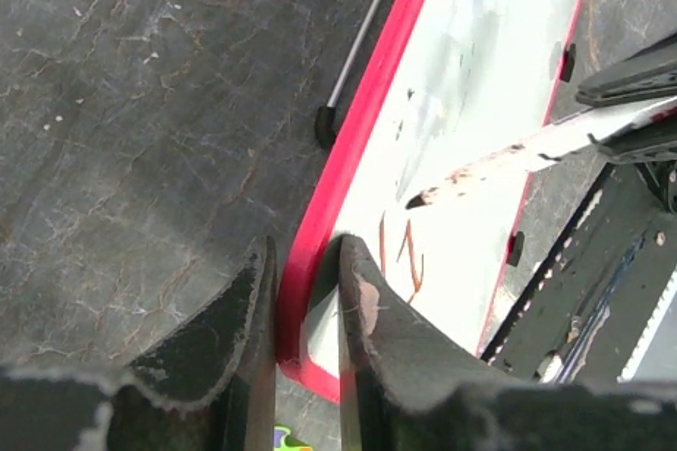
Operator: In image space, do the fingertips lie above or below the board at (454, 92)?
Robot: below
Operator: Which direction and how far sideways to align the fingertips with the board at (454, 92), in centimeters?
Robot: right 5
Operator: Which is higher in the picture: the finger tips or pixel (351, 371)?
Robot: the finger tips
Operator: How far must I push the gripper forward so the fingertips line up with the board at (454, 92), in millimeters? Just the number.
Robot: 66
